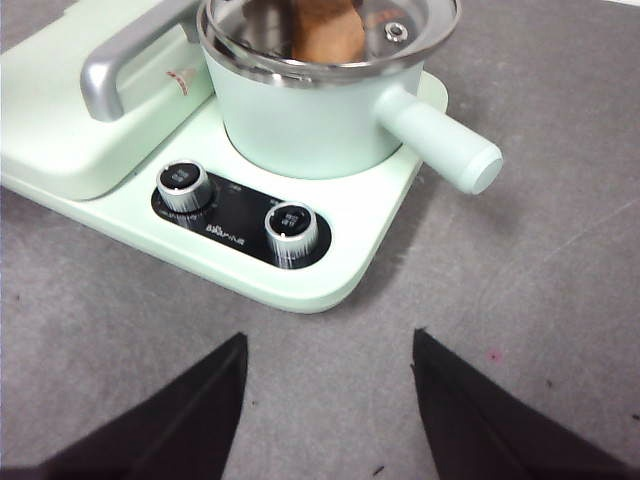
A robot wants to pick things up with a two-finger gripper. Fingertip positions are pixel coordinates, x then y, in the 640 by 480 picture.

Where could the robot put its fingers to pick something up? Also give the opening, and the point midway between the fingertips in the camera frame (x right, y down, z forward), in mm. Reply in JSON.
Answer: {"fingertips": [[173, 156], [204, 230]], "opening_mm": 76, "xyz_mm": [-98, -33, 317]}

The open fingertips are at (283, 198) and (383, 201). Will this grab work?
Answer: No

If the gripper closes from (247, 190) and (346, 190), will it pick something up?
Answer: No

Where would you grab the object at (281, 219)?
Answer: [[250, 239], [333, 229]]

